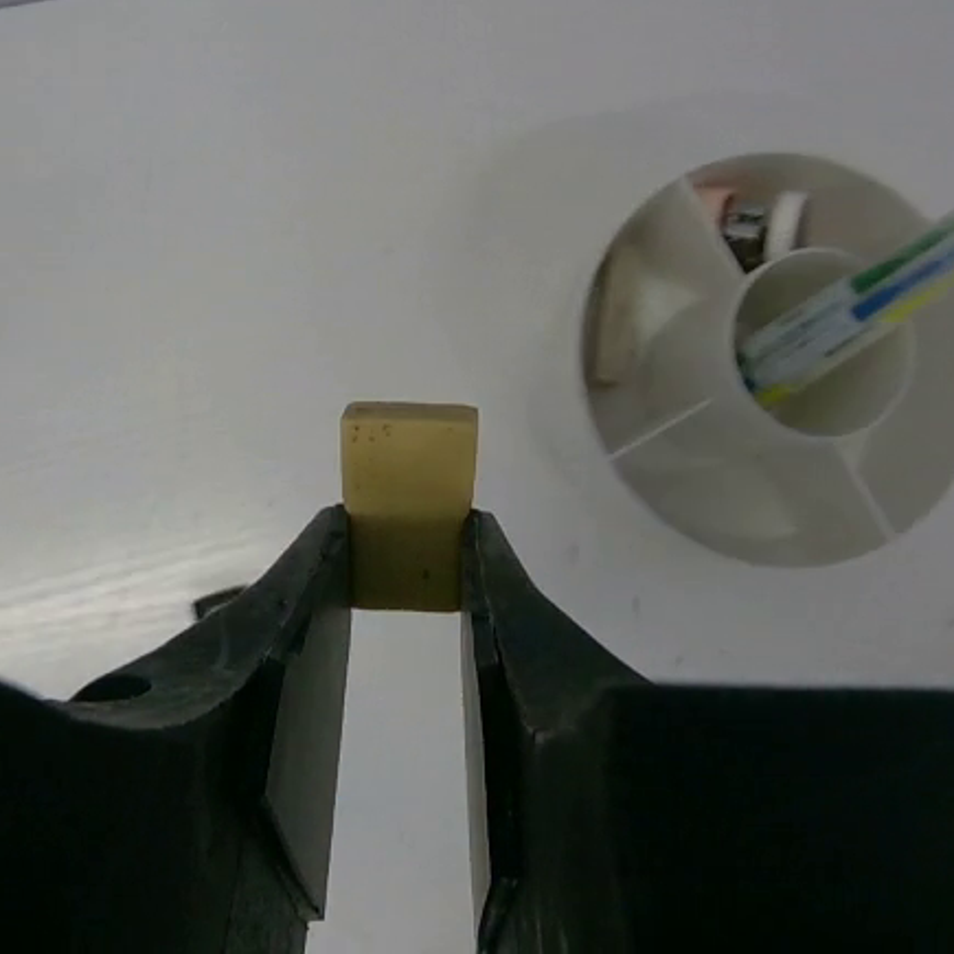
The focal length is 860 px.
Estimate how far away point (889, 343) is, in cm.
28.7
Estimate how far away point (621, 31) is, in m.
0.41
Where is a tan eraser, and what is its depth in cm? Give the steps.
Position in the image: (409, 450)
Opposite edges: (410, 404), (410, 608)
Span in pixels = 608 - 404 = 204 px
True span ~ 3.3 cm
Distance = focal length * true span / span in pixels = 860 * 3.3 / 204 = 13.9 cm
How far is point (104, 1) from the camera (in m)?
0.40
